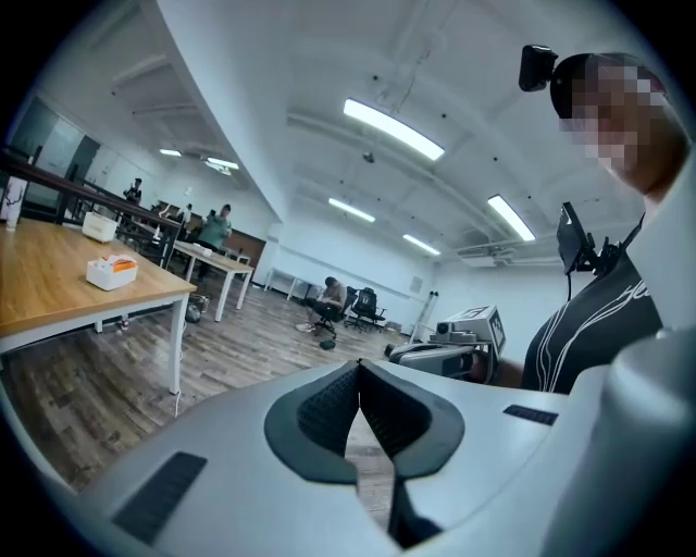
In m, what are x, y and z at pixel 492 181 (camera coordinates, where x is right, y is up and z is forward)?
(2.455, 1.736, 2.155)

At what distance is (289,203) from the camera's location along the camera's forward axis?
4623mm

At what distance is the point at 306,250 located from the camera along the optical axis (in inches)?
198.33

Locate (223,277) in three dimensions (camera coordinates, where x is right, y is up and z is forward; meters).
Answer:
(-3.660, 0.016, 3.921)

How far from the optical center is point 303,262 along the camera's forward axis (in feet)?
16.568

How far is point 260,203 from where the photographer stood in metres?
4.598

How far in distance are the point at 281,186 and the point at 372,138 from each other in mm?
2447

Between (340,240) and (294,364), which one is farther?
(340,240)

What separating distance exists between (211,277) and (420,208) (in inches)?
220.55

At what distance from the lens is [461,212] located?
3.003 meters

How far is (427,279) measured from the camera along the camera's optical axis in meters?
5.871

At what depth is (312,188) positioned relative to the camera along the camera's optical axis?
4.536m

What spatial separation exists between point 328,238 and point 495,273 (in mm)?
5005

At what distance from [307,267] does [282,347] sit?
334.1 cm

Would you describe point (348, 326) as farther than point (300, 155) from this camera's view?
Yes

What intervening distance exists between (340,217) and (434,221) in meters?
2.868

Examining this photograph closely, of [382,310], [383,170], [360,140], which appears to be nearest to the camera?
[360,140]

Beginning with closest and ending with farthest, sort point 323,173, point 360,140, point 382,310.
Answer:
point 360,140 < point 323,173 < point 382,310

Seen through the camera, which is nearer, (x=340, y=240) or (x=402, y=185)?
(x=402, y=185)

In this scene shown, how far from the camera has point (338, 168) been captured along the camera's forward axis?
3.437 metres

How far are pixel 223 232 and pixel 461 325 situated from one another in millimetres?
3602

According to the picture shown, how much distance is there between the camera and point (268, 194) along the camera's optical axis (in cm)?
311.4

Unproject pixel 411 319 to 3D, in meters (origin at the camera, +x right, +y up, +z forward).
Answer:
(2.118, -1.500, 5.771)
